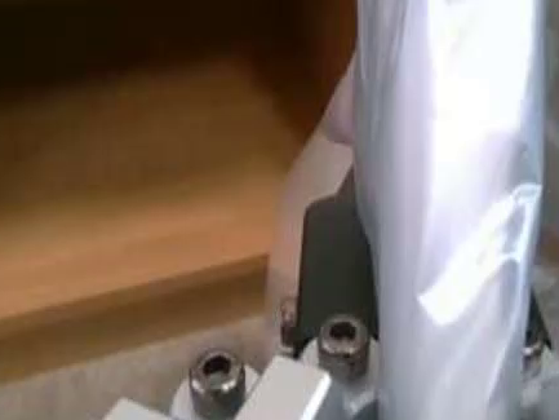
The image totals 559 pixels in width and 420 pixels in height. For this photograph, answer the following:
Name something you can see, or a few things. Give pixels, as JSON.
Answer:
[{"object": "garbage bag", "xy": [449, 251]}]

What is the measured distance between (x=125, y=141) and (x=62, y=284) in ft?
0.384

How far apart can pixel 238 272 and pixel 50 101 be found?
0.218 meters

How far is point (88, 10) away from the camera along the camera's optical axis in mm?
638

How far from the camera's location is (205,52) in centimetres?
60.1

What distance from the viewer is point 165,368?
498mm

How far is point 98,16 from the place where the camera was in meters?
0.633

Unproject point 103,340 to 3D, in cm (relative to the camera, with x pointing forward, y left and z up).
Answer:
(49.4, 13.2, -7.4)

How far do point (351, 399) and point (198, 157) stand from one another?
436 millimetres

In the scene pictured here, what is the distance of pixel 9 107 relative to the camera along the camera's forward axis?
55.8cm

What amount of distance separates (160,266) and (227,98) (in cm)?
15.1

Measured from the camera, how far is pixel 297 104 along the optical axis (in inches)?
22.00

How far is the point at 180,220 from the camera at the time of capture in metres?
0.485

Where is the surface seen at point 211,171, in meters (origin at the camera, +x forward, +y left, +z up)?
(0.515, 0.054, 0.024)

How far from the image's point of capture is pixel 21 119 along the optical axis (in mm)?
549
